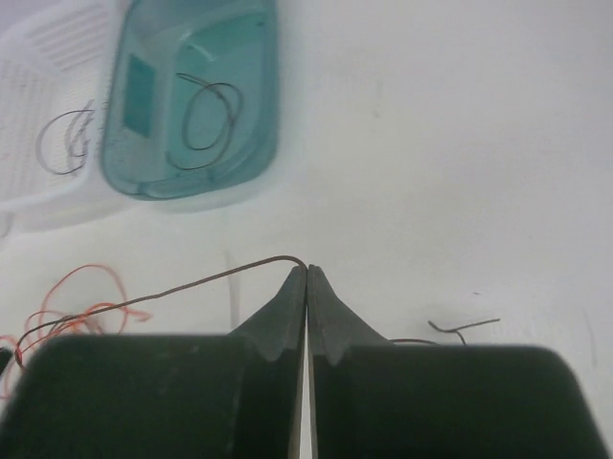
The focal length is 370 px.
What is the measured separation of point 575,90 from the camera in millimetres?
387

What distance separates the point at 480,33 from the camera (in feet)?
1.459

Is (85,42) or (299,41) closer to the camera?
(299,41)

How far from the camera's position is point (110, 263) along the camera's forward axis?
0.540m

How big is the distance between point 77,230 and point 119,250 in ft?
0.333

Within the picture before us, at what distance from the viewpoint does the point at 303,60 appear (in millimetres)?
527

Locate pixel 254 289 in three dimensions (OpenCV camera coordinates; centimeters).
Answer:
(-6.4, 6.6, 44.9)

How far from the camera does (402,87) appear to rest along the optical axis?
0.459 meters

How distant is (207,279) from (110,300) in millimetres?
158

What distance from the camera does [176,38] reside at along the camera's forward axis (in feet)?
2.017

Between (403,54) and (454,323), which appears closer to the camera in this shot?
(454,323)

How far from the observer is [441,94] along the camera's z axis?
43.9 cm

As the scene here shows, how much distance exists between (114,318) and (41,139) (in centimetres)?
38.0

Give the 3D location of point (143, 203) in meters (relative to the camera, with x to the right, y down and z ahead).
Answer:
(-0.244, -0.047, 0.552)

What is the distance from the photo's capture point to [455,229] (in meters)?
0.389

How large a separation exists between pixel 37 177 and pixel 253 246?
44.1 cm

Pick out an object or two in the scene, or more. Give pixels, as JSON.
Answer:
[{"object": "dark cable", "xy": [201, 282]}]

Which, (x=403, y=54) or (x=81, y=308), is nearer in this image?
(x=403, y=54)
